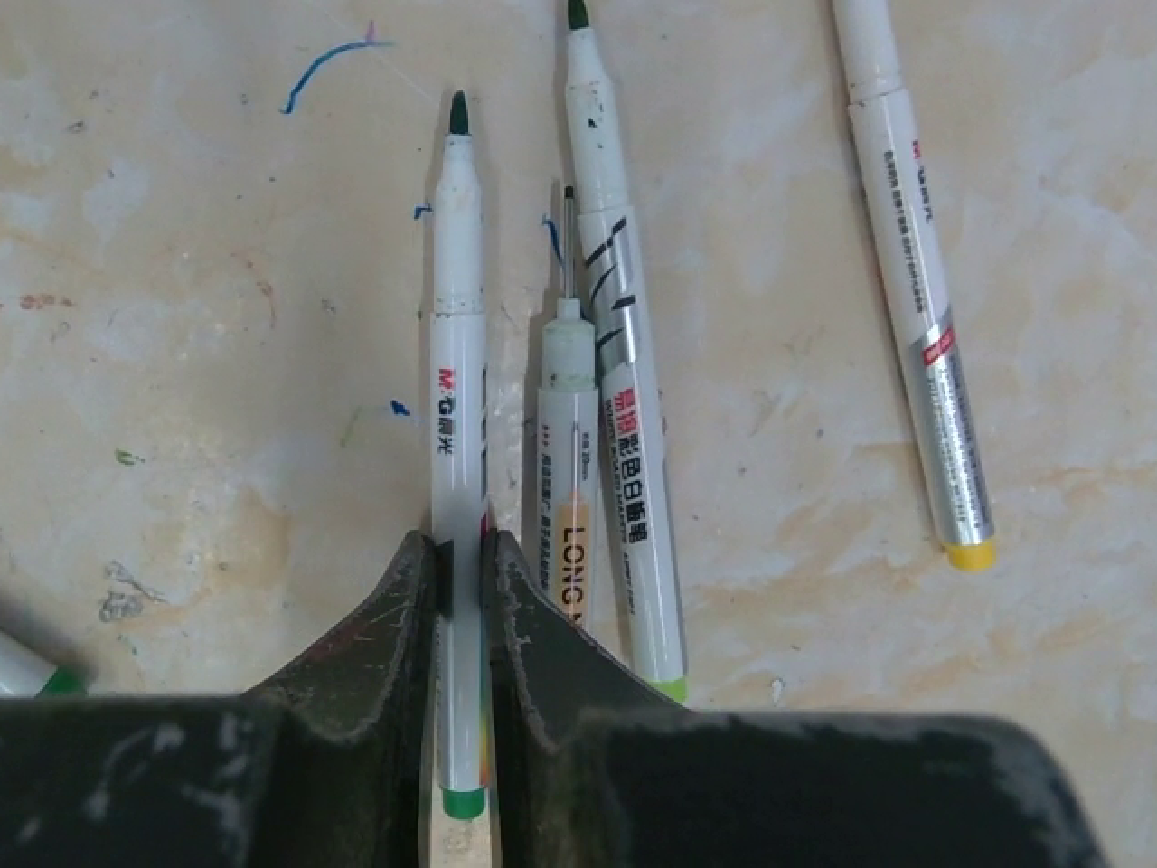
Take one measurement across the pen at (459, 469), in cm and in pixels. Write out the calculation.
Physical size ≈ 13.8 cm
Endpoints: (455, 94), (463, 818)
Size in the image = √((463 − 455)² + (818 − 94)²) = 724 px
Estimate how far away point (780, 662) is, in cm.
17.3
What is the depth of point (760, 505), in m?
0.162
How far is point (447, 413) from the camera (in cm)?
13.8
